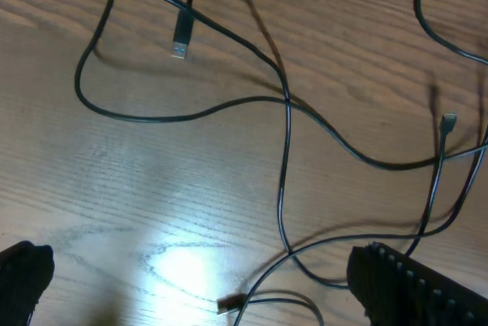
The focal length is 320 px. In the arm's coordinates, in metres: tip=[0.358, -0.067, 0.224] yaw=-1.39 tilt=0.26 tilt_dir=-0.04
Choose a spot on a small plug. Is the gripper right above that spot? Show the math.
Small plug: pixel (185, 20)
Going straight down, the gripper lands at: (188, 132)
Error right in the picture ~ -0.003 m
Error up in the picture ~ 0.105 m
Picture right, in the arm's axes = (cos(yaw), sin(yaw)) = (cos(-1.39), sin(-1.39)) = (0.180, -0.984)
Picture up, in the arm's axes = (-sin(yaw), cos(yaw)) = (0.984, 0.180)
Move = error right * picture right + error up * picture up = -0.003 * (0.180, -0.984) + 0.105 * (0.984, 0.180) = (0.103, 0.022) m
Target = tip + move = (0.358, -0.067) + (0.103, 0.022) = (0.461, -0.045) m
Length of the move = sqrt(0.103**2 + 0.022**2) = 0.105 m
Lined up (within 0.02 m)? 0.105 >= 0.02, so no
